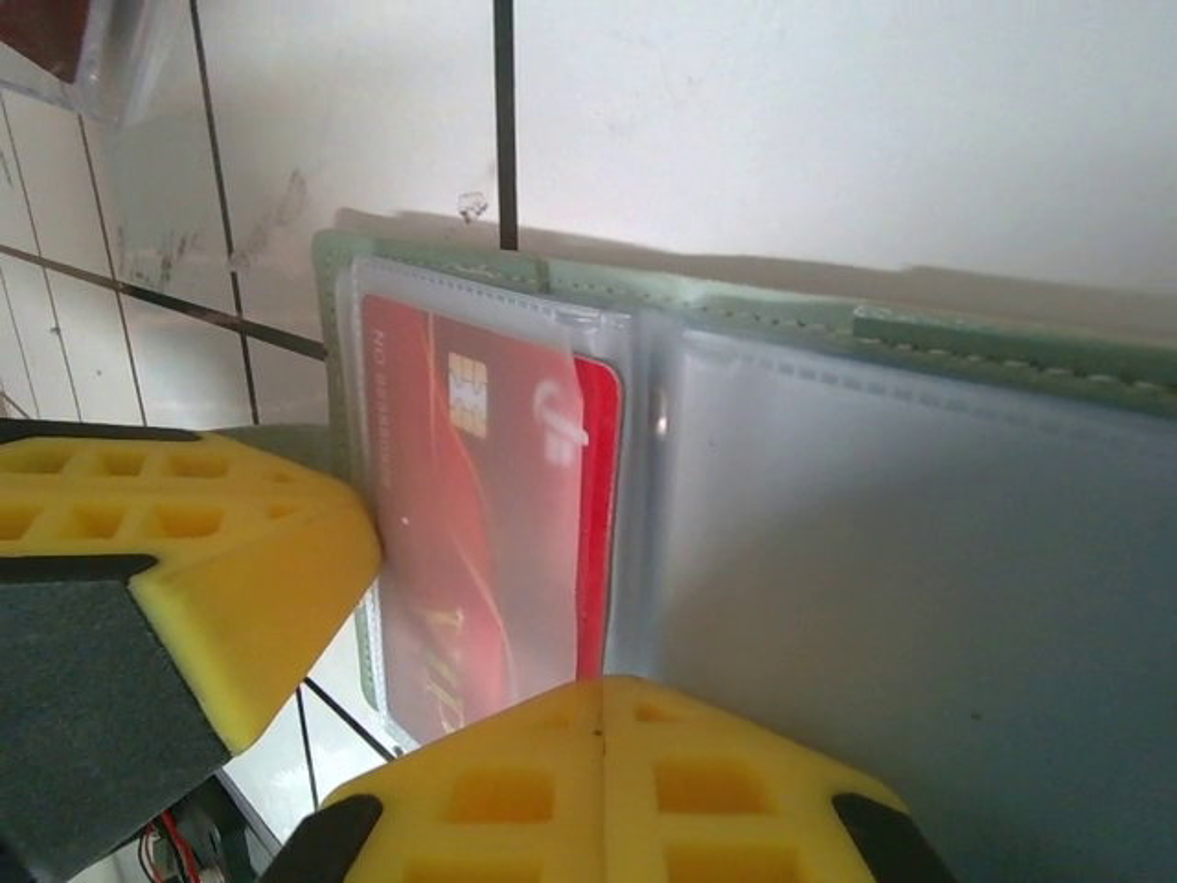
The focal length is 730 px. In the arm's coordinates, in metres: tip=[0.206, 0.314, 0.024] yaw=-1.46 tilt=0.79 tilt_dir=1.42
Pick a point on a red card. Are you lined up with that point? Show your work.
Red card: at (491, 427)
Spot straight below the gripper: (640, 693)
Error right in the picture ≈ -0.026 m
Error up in the picture ≈ 0.033 m
Picture right, in the arm's axes = (cos(yaw), sin(yaw)) = (cos(-1.46), sin(-1.46)) = (0.111, -0.994)
Picture up, in the arm's axes = (-sin(yaw), cos(yaw)) = (0.994, 0.111)
Move = error right × picture right + error up × picture up = -0.026 × (0.111, -0.994) + 0.033 × (0.994, 0.111) = (0.030, 0.030) m
Target = tip + move = (0.206, 0.314) + (0.030, 0.030) = (0.236, 0.344) m
Distance to move = √(0.030² + 0.030²) = 0.042 m
Lined up (within 0.02 m)? 0.042 ≥ 0.02, so no
